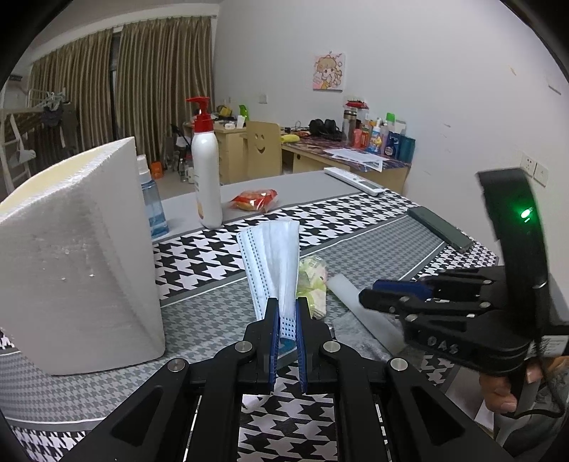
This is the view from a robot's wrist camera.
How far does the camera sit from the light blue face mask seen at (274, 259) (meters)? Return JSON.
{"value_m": 0.132}
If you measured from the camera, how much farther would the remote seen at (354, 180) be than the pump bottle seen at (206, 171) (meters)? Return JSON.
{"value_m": 0.249}
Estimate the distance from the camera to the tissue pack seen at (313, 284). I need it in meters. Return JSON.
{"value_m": 0.215}
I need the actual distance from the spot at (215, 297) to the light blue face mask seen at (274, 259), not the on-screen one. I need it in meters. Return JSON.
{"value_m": 0.122}
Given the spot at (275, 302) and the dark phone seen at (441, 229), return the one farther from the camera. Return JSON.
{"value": "dark phone seen at (441, 229)"}
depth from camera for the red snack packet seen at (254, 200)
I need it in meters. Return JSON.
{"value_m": 0.373}
